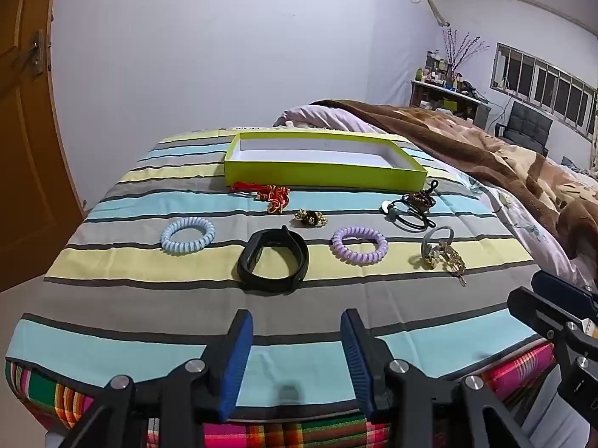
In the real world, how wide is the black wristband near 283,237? Probably around 54 mm.
